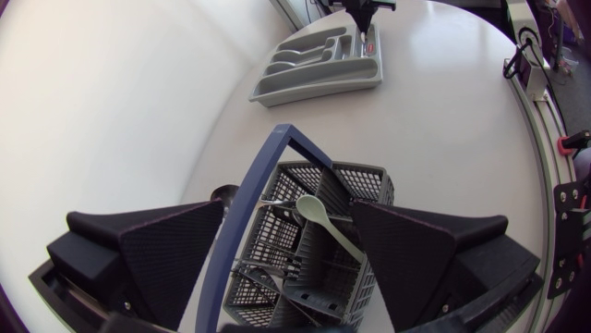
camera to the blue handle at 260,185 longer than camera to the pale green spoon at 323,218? No.
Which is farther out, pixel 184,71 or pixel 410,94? pixel 184,71
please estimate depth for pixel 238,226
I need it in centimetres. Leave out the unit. 13
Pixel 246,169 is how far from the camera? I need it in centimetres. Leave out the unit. 51
